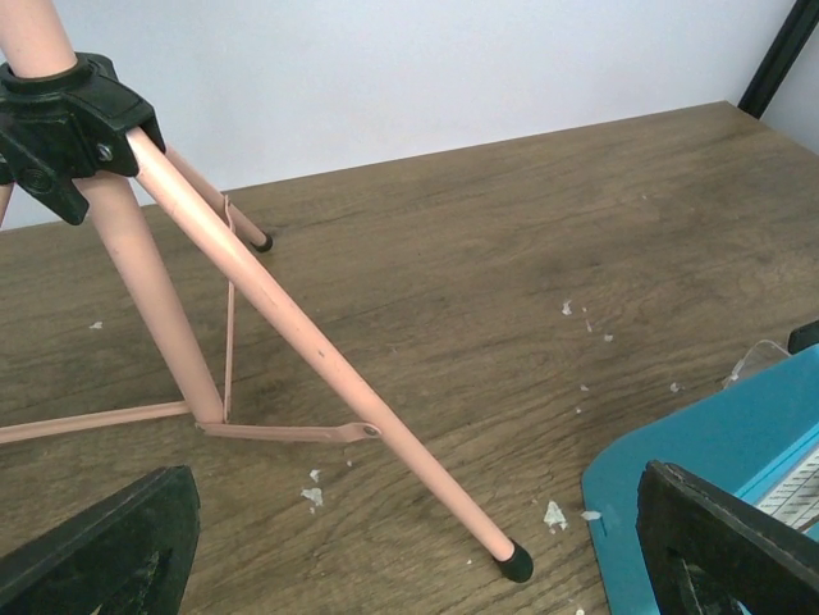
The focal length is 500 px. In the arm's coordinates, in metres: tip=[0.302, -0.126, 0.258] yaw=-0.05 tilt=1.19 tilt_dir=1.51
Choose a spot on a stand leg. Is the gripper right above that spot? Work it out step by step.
Stand leg: at (160, 178)
Going straight down, the gripper lands: below the image
Error right in the image ≈ -0.089 m
Error up in the image ≈ 0.112 m
Image right, in the arm's axes = (cos(yaw), sin(yaw)) = (cos(-0.05), sin(-0.05)) = (0.999, -0.050)
Image up, in the arm's axes = (-sin(yaw), cos(yaw)) = (0.050, 0.999)
Move = error right × image right + error up × image up = -0.089 × (0.999, -0.050) + 0.112 × (0.050, 0.999) = (-0.083, 0.116) m
Target = tip + move = (0.302, -0.126) + (-0.083, 0.116) = (0.219, -0.010) m
Distance to move = √((-0.083)² + 0.116²) = 0.143 m
Lined up (within 0.02 m)? 0.143 ≥ 0.02, so no
